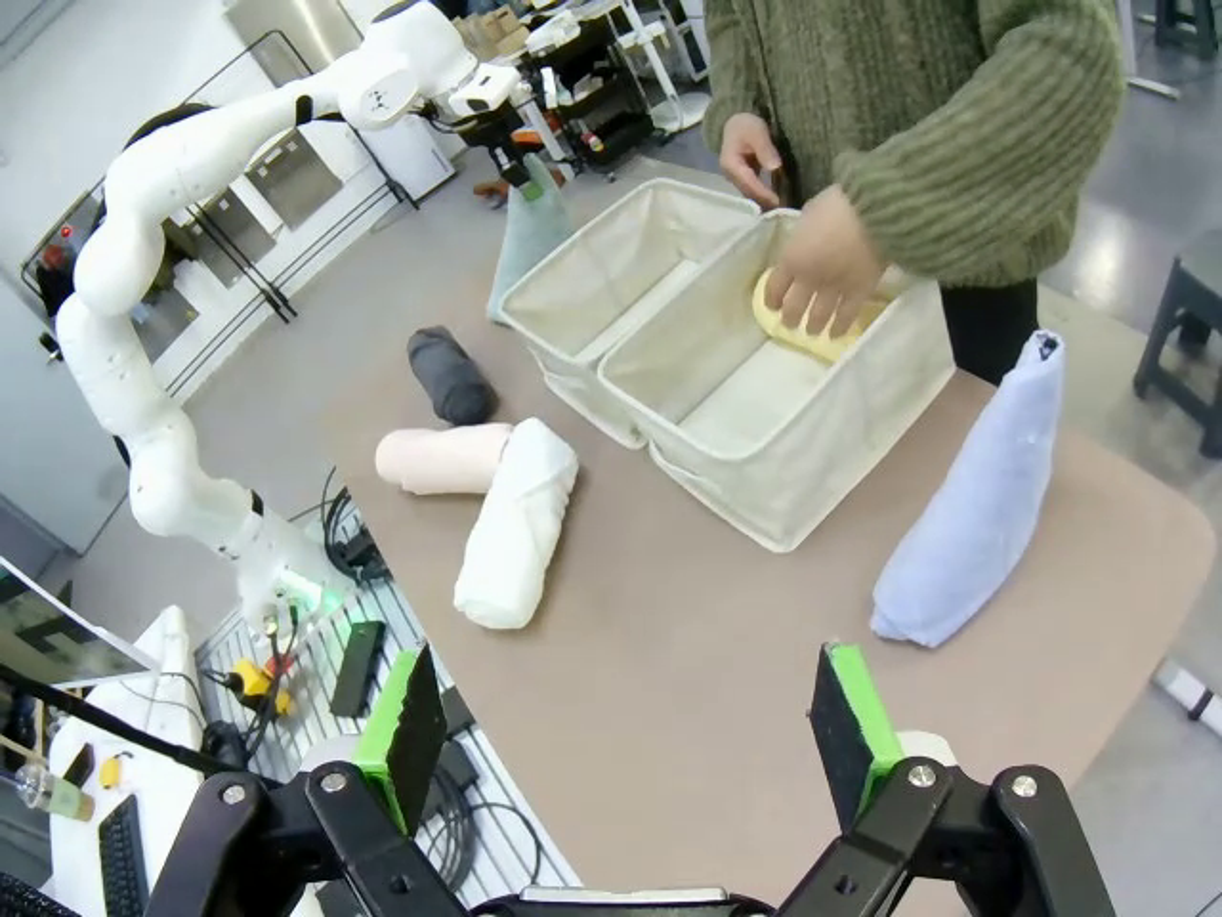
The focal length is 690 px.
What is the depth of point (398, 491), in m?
0.92
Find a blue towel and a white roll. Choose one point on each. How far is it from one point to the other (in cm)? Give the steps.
Blue towel: pixel (974, 530), depth ≈ 46.0 cm
White roll: pixel (499, 591), depth ≈ 65.0 cm
Gap across the image ≈ 37.9 cm
Depth gap = 65.0 - 46.0 = 19.0 cm
Total distance = sqrt(gap across the image^2 + depth gap^2) = sqrt(37.9^2 + 19.0^2) = 42.4 cm
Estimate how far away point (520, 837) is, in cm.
71.3
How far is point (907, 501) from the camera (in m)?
0.59
